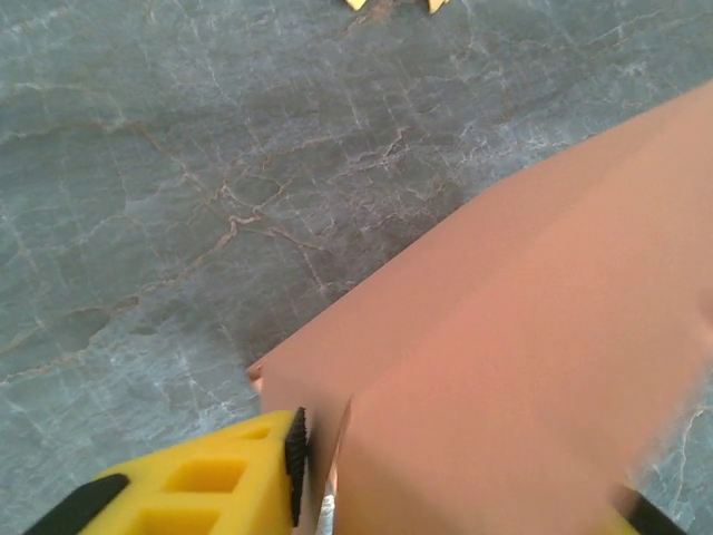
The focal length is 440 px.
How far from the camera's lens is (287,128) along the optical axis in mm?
223

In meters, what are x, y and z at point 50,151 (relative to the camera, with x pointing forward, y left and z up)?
(0.185, 0.128, 0.050)

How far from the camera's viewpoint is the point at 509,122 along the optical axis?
27.5cm

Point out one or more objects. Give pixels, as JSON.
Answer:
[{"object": "box", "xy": [535, 334]}]

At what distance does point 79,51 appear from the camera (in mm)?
193

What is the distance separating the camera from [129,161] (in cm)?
19.5

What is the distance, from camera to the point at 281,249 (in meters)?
0.215

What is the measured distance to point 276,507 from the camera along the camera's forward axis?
0.065m

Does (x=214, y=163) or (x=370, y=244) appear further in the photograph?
(x=370, y=244)

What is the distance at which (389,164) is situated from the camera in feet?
0.792

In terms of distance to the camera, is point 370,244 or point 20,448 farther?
point 370,244

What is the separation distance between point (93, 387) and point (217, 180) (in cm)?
10.5

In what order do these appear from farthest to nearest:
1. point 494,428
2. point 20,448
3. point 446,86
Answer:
point 446,86 > point 20,448 > point 494,428

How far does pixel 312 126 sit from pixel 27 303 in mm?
151

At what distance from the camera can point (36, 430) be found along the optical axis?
17.2 centimetres

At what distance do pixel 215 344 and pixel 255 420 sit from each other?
0.409ft

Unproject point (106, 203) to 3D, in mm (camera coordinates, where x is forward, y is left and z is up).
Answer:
(190, 107, 28)

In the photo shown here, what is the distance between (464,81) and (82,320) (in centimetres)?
24.1
